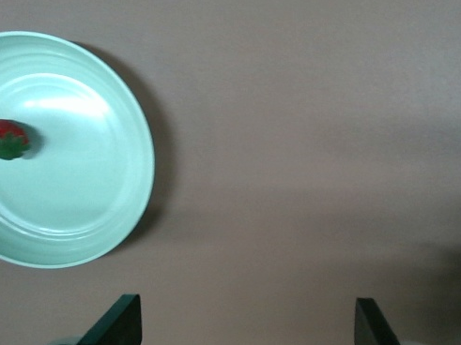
Q: Should a rope on the pale mint-green plate at x=53, y=208 be pulled rightwards to centre it in the frame?
A: yes
Q: If you push the red strawberry at x=4, y=139 toward the centre of the photo, on which side of it are you, left or right?
A: left
